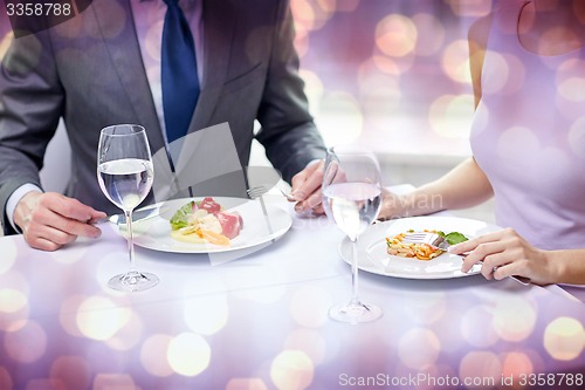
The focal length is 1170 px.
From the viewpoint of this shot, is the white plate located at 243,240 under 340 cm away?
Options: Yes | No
Yes
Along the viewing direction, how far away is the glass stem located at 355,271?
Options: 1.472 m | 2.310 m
1.472 m
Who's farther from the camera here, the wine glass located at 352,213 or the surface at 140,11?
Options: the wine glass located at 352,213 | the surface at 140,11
the surface at 140,11
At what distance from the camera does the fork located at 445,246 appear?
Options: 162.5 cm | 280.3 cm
162.5 cm
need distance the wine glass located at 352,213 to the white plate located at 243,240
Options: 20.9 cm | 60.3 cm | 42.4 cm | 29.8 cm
29.8 cm
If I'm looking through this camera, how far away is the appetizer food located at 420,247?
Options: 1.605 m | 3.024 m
1.605 m
